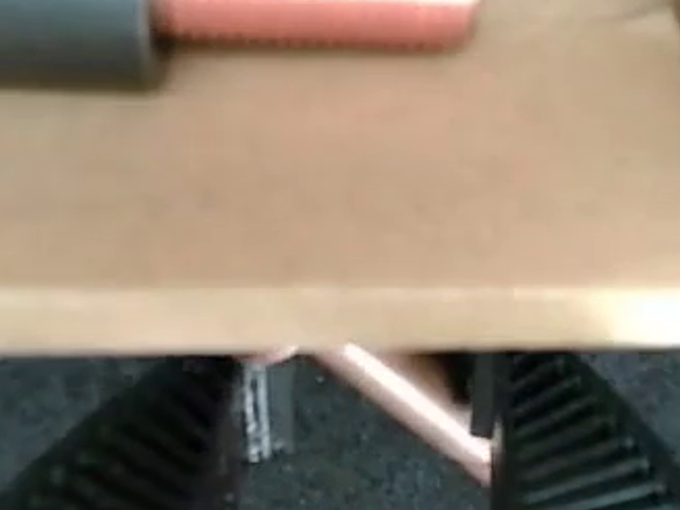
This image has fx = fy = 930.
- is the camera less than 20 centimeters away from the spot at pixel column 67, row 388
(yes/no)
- Yes
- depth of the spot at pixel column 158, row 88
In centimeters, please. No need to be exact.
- 11 centimeters
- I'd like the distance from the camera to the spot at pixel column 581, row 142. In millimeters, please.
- 106 millimeters
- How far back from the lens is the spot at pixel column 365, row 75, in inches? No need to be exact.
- 4 inches
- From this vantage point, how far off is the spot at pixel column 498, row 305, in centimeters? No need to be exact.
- 9 centimeters
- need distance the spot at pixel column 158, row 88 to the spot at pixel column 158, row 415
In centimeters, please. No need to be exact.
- 4 centimeters
